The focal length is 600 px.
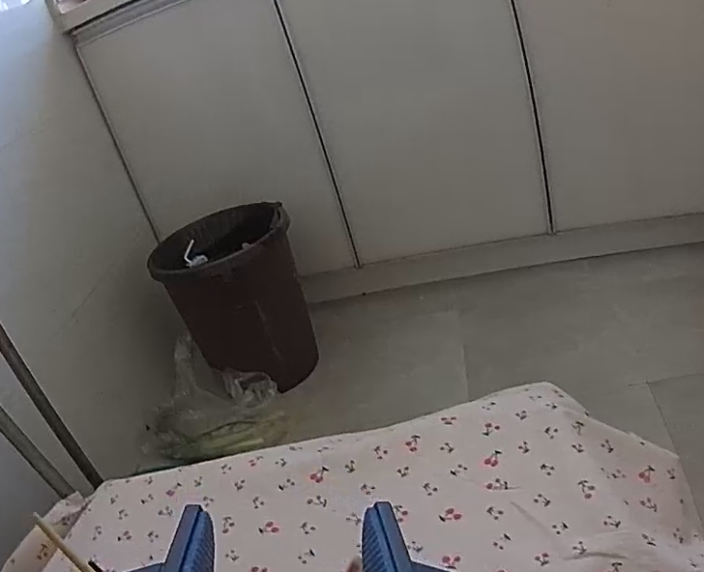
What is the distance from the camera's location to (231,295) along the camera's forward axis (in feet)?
3.119

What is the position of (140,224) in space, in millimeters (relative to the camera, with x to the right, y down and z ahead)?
(-425, -134, 1161)

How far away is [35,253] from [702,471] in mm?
1026

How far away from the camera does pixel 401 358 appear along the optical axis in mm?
1083

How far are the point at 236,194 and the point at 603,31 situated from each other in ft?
2.542

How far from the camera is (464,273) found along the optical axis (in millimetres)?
1234

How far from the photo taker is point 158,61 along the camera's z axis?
1032 mm

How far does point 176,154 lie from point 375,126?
1.280ft

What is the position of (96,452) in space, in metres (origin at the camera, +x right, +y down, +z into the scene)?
(-0.408, 0.260, 0.862)

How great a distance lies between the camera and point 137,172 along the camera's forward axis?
114.8 centimetres

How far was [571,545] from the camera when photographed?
37.7 centimetres

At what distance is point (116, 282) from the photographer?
1040 mm

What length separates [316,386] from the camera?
3.520 feet

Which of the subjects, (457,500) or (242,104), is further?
(242,104)

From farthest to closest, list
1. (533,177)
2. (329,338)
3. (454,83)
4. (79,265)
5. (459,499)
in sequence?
(329,338) > (533,177) > (454,83) > (79,265) > (459,499)

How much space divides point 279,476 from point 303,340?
568mm

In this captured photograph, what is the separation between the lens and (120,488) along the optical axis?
0.564m

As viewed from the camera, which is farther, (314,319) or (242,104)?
(314,319)

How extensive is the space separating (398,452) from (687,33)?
3.148 feet

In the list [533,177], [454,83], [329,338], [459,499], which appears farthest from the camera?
[329,338]

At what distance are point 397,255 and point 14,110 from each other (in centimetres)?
77.5

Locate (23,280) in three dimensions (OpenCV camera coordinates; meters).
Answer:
(-0.483, -0.021, 0.791)
